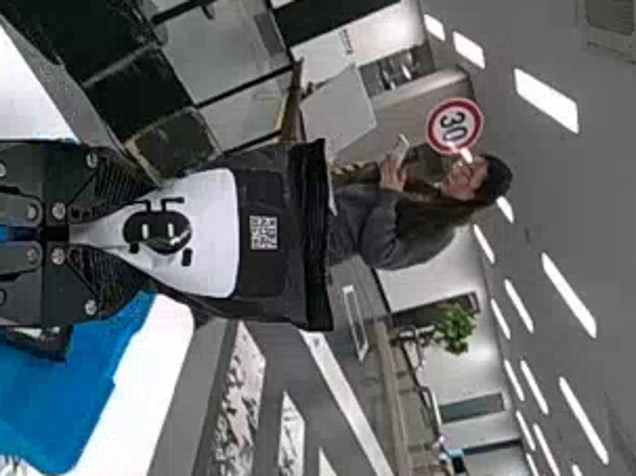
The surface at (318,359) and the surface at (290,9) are 5.4m apart.
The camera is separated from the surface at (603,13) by 2.8m.
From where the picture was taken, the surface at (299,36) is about 7.0m away.
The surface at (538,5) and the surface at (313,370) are 3.6m apart.
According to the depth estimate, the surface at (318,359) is 4.4m from the camera.
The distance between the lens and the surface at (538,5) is 3.8m.
